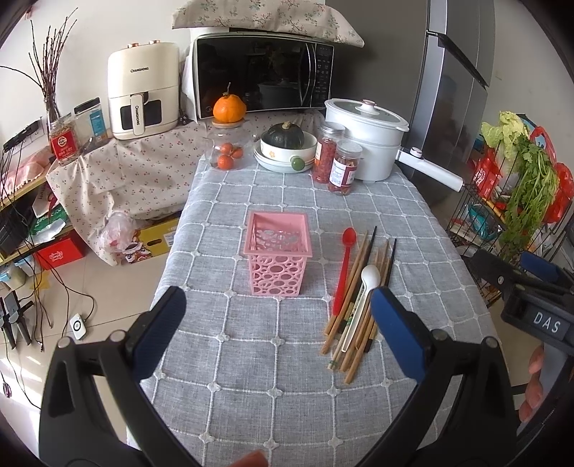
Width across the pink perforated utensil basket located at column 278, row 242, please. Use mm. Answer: 76 millimeters
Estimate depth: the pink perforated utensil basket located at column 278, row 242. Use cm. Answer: 32.8 centimeters
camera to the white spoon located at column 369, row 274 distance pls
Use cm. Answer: 31.6 centimeters
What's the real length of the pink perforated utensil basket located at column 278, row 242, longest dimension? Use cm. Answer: 11.6 centimeters
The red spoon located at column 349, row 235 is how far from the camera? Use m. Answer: 0.402 meters
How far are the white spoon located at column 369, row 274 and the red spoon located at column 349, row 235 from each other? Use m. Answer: 0.103 meters
